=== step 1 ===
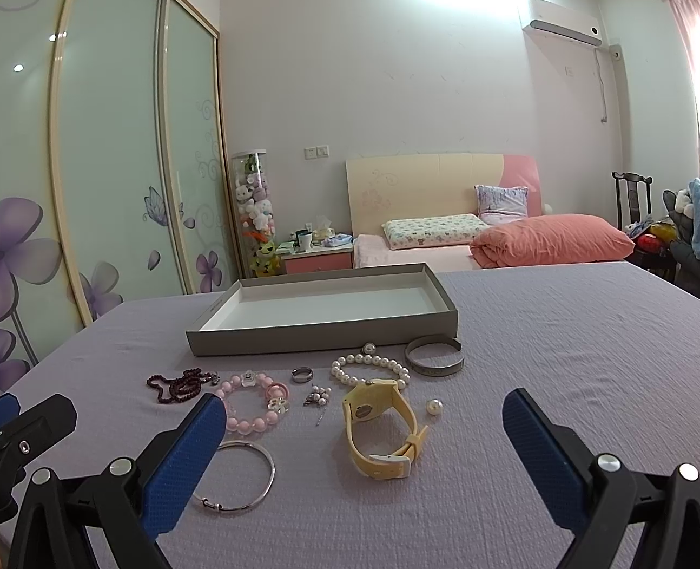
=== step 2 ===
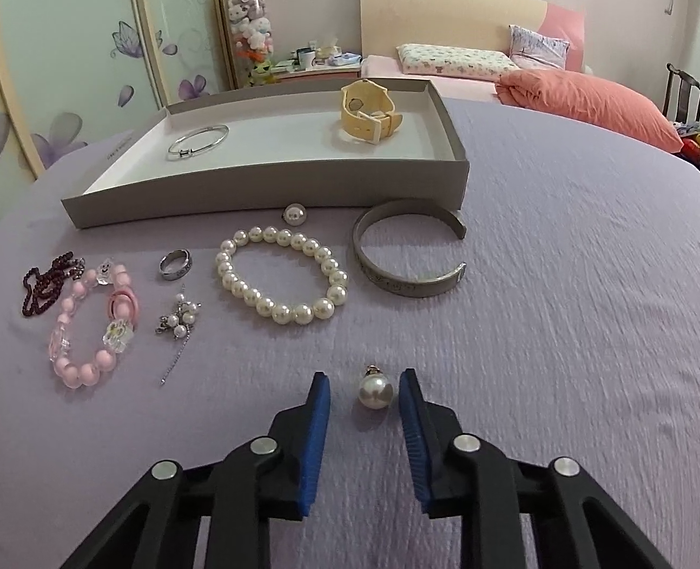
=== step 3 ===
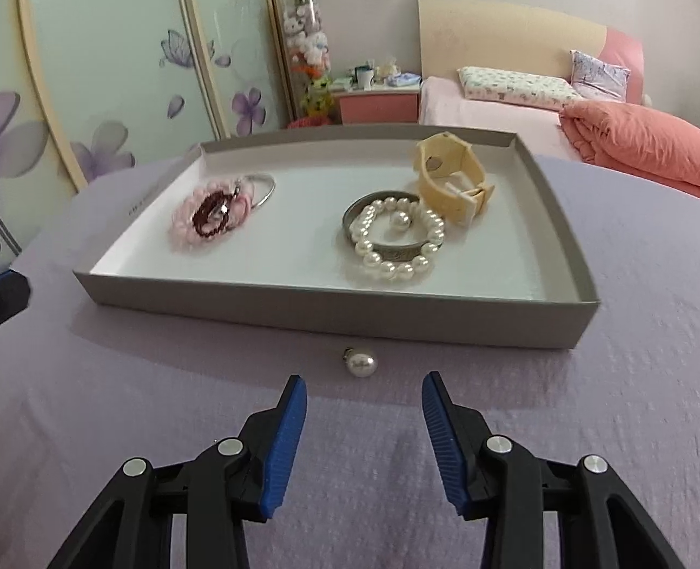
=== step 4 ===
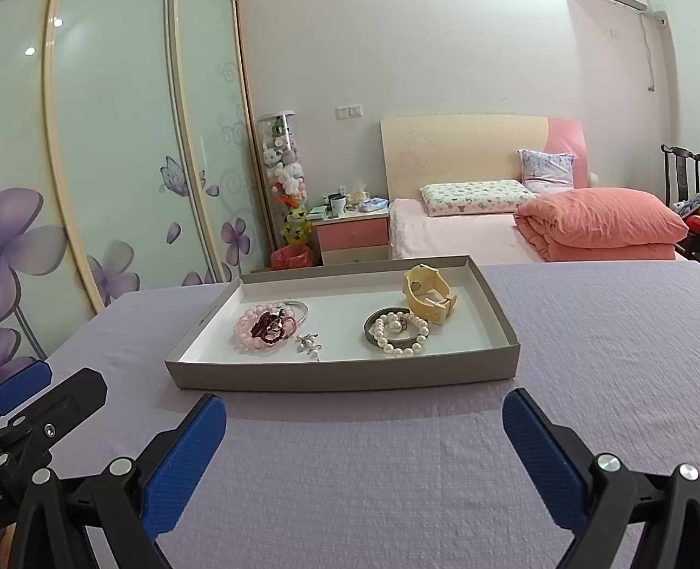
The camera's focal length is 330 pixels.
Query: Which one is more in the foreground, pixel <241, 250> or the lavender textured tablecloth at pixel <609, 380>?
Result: the lavender textured tablecloth at pixel <609, 380>
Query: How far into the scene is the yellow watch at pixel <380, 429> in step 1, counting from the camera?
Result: approx. 0.245 meters
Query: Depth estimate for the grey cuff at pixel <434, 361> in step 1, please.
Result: approx. 0.328 meters
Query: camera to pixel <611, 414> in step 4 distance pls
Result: approx. 0.185 meters
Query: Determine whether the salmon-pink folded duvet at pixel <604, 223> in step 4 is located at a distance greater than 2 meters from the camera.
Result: no
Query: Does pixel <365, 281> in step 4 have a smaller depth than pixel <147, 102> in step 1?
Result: yes
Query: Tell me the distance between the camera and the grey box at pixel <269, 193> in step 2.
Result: approx. 0.199 meters
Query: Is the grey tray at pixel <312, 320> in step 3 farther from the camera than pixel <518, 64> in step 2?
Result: no
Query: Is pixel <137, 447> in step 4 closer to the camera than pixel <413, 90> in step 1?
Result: yes
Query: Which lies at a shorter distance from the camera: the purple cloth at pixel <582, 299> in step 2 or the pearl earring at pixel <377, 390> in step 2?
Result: the pearl earring
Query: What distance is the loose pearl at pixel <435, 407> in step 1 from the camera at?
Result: approx. 0.254 meters
